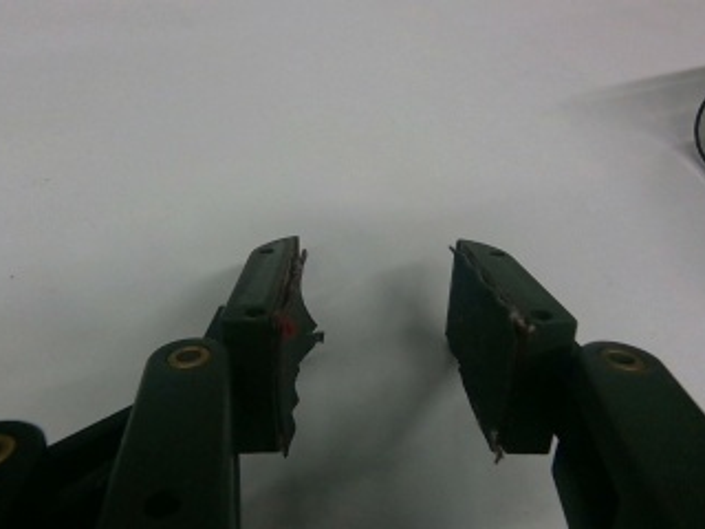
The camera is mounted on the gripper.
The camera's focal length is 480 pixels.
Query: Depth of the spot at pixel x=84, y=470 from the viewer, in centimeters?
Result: 6 cm.
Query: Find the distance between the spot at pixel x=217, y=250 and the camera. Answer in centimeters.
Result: About 12 cm.
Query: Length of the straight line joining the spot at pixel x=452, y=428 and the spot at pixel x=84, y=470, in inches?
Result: ~3 in
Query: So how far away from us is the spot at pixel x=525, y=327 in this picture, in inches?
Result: The depth is 3 in.
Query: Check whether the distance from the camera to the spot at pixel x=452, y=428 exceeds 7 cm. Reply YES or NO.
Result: YES.
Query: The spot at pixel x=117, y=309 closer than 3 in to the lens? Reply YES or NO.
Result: NO.
